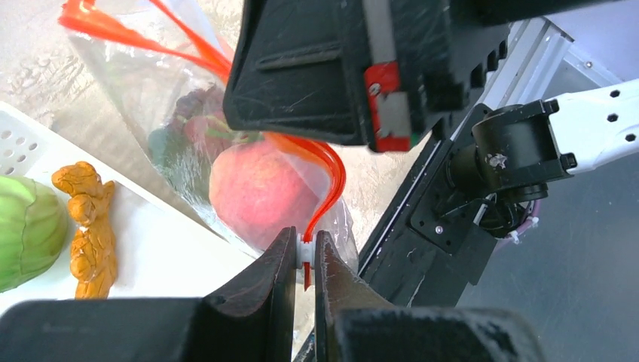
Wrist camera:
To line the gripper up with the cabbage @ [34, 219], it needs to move 0.229 metres to the left.
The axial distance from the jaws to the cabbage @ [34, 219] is 0.072 metres.
